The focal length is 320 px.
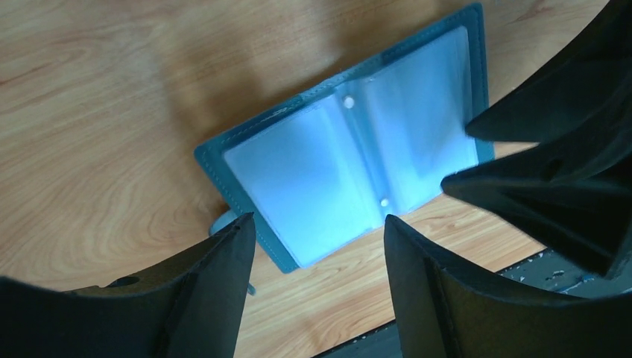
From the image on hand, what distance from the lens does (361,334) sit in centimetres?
26.8

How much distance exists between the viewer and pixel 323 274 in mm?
224

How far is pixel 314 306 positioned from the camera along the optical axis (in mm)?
236

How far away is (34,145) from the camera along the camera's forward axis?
0.141 m

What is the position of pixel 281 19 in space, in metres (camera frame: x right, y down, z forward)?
(-0.018, -0.073, 0.144)

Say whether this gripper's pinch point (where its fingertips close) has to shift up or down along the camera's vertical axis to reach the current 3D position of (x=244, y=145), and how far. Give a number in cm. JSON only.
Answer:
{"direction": "up", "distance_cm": 3.6}

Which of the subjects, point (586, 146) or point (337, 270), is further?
point (337, 270)

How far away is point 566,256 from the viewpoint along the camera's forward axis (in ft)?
0.453

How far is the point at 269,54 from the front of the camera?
0.149 meters

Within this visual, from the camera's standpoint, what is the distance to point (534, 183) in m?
0.112

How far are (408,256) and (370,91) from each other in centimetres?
9.0

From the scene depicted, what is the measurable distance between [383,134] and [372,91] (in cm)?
2.5

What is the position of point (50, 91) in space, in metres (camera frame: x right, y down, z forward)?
(-0.114, -0.038, 0.133)

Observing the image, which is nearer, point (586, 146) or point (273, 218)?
point (586, 146)

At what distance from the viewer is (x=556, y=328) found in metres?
0.045

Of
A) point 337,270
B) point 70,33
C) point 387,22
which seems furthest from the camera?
point 337,270

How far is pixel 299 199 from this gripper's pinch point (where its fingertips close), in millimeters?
31

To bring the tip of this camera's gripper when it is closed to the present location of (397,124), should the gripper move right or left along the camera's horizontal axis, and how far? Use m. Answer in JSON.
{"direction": "right", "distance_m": 0.042}

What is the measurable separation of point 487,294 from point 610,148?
49mm

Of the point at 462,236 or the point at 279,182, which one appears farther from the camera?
the point at 462,236

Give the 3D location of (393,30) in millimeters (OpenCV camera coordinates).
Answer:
(35, -75, 159)

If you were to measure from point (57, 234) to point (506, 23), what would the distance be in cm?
26.0

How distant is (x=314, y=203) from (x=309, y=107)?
0.054 metres

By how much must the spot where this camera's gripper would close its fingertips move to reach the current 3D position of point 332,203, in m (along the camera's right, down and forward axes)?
(0.008, -0.005, 0.036)

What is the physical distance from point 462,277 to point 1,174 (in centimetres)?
19.1

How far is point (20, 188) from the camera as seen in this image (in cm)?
14.8

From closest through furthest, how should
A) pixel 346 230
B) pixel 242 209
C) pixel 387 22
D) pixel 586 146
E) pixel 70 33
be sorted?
1. pixel 586 146
2. pixel 70 33
3. pixel 387 22
4. pixel 242 209
5. pixel 346 230
